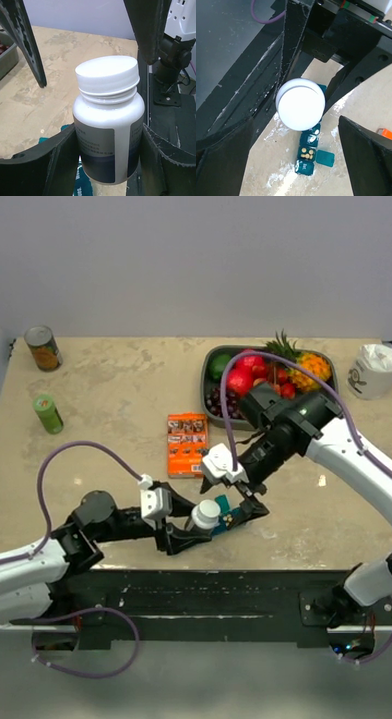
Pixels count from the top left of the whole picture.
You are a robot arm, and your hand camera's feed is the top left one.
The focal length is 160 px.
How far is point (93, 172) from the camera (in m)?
0.116
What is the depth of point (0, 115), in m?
0.348
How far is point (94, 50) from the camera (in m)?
0.560
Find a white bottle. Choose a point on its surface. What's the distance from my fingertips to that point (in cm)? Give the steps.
Where the fingertips would meet: at (110, 125), depth ≈ 14.8 cm
White bottle: at (108, 122), depth ≈ 9.0 cm
Forward = object depth - fingertip depth = 9.0 - 14.8 = -5.8 cm
Right of the fingertips ≈ 0.2 cm
Down from the fingertips ≈ -1.1 cm
Straight-line distance = √(forward² + right² + down²) = √((-5.8)² + 0.2² + (-1.1)²) = 5.9 cm
